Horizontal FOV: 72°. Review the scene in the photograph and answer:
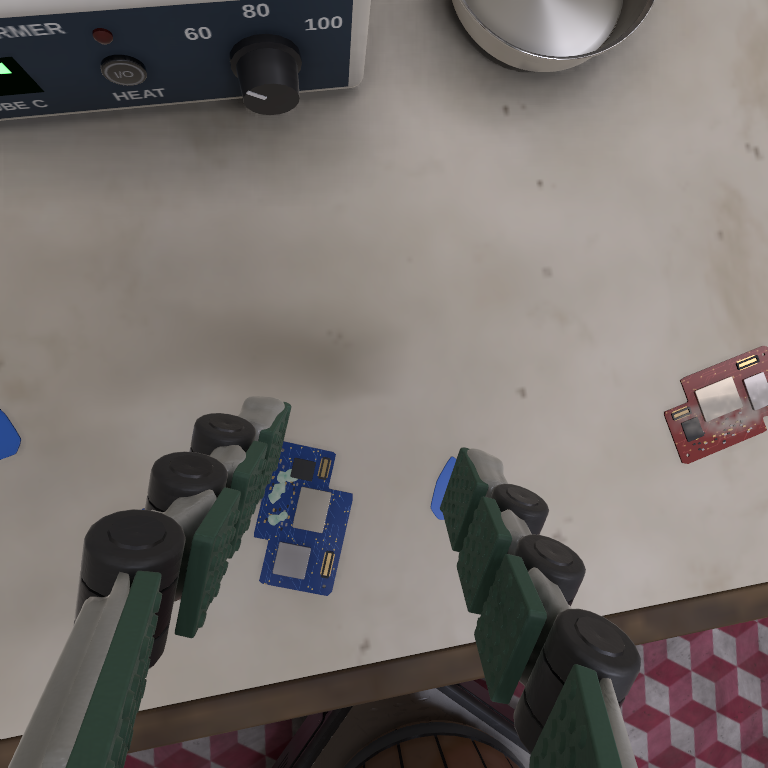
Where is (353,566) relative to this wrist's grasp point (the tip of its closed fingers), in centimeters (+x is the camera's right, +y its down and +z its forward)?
(-0.9, 5.5, 9.6)

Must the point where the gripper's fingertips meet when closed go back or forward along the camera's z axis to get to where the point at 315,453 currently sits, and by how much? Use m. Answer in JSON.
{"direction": "forward", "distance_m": 0.095}

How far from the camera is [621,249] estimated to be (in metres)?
0.261

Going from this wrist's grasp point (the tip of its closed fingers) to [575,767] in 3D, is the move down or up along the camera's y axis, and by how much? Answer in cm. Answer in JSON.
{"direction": "down", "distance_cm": 2.5}

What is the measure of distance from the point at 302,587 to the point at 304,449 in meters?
0.062

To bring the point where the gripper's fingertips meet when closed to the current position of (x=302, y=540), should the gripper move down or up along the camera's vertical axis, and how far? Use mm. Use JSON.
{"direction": "down", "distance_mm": 43}

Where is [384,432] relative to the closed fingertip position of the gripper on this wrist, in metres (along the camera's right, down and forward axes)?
(0.005, -0.006, 0.100)

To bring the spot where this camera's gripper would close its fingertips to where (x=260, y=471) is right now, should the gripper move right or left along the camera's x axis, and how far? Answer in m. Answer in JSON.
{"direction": "left", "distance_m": 0.025}

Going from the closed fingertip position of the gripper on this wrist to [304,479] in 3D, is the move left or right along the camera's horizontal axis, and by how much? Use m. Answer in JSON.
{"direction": "left", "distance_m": 0.031}

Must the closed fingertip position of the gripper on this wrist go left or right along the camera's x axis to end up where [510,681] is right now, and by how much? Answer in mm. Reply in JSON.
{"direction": "right", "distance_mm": 29}

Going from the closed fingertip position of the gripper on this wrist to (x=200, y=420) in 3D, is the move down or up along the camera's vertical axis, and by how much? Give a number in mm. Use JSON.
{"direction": "up", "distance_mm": 19}

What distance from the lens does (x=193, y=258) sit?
0.788ft

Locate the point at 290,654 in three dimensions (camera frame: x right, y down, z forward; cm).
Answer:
(-4.2, 12.2, 24.0)

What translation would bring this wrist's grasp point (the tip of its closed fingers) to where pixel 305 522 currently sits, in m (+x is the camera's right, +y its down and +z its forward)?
(-0.031, 0.034, 0.092)

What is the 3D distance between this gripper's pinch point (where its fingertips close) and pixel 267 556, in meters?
0.115

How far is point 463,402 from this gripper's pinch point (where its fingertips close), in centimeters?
11.4

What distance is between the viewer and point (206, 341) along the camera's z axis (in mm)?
240

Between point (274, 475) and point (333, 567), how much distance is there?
0.050 meters

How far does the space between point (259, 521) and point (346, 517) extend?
1.54 inches

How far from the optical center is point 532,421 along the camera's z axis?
0.254 metres
